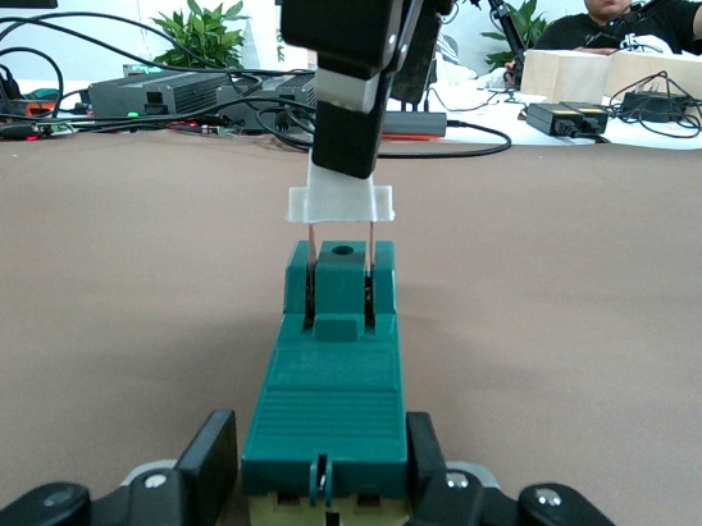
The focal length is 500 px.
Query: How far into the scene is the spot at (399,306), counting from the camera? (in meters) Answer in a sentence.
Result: The camera sees the spot at (399,306) at a depth of 0.252 meters.
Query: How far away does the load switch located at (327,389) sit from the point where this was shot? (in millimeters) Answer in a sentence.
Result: Looking through the camera, the load switch located at (327,389) is about 147 millimeters away.
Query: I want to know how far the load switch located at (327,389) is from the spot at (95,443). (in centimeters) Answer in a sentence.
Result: The real-world distance between the load switch located at (327,389) and the spot at (95,443) is approximately 8.6 centimeters.
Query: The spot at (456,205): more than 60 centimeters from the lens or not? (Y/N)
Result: N.
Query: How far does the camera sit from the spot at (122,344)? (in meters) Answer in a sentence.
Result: The z-distance from the camera to the spot at (122,344) is 0.221 meters.
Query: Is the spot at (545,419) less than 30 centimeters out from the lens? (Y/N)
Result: Y.
